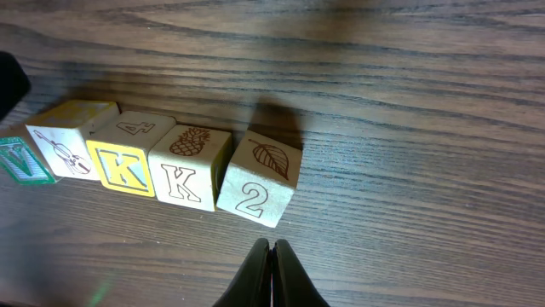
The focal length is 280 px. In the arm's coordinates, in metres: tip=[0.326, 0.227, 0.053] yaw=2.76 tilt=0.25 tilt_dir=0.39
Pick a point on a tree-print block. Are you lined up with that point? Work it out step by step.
Tree-print block: pixel (261, 175)
Spot straight below the gripper: (282, 196)
Error right in the picture ≈ -0.009 m
Error up in the picture ≈ 0.010 m
Picture right, in the arm's axes = (cos(yaw), sin(yaw)) = (cos(2.76), sin(2.76)) = (-0.928, 0.372)
Picture up, in the arm's axes = (-sin(yaw), cos(yaw)) = (-0.372, -0.928)
Move = error right * picture right + error up * picture up = -0.009 * (-0.928, 0.372) + 0.010 * (-0.372, -0.928) = (0.005, -0.013) m
Goal = tip + move = (0.326, 0.227) + (0.005, -0.013) = (0.331, 0.214) m
Length of the move = sqrt(0.005^2 + (-0.013)^2) = 0.014 m
Lined up (within 0.02 m)? 0.014 < 0.02, so yes
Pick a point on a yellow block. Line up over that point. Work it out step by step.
Yellow block: pixel (120, 161)
Spot straight below the gripper: (282, 196)
Error right in the picture ≈ -0.076 m
Error up in the picture ≈ 0.007 m
Picture right, in the arm's axes = (cos(yaw), sin(yaw)) = (cos(2.76), sin(2.76)) = (-0.928, 0.372)
Picture up, in the arm's axes = (-sin(yaw), cos(yaw)) = (-0.372, -0.928)
Move = error right * picture right + error up * picture up = -0.076 * (-0.928, 0.372) + 0.007 * (-0.372, -0.928) = (0.068, -0.035) m
Goal = tip + move = (0.326, 0.227) + (0.068, -0.035) = (0.394, 0.192) m
Length of the move = sqrt(0.068^2 + (-0.035)^2) = 0.076 m
Already lined up (within 0.02 m)? 0.076 >= 0.02, so no
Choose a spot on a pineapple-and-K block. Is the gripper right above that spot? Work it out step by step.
Pineapple-and-K block: pixel (190, 154)
Spot straight below the gripper: (282, 196)
Error right in the picture ≈ -0.043 m
Error up in the picture ≈ 0.013 m
Picture right, in the arm's axes = (cos(yaw), sin(yaw)) = (cos(2.76), sin(2.76)) = (-0.928, 0.372)
Picture up, in the arm's axes = (-sin(yaw), cos(yaw)) = (-0.372, -0.928)
Move = error right * picture right + error up * picture up = -0.043 * (-0.928, 0.372) + 0.013 * (-0.372, -0.928) = (0.035, -0.028) m
Goal = tip + move = (0.326, 0.227) + (0.035, -0.028) = (0.361, 0.199) m
Length of the move = sqrt(0.035^2 + (-0.028)^2) = 0.045 m
Lined up (within 0.02 m)? 0.045 >= 0.02, so no
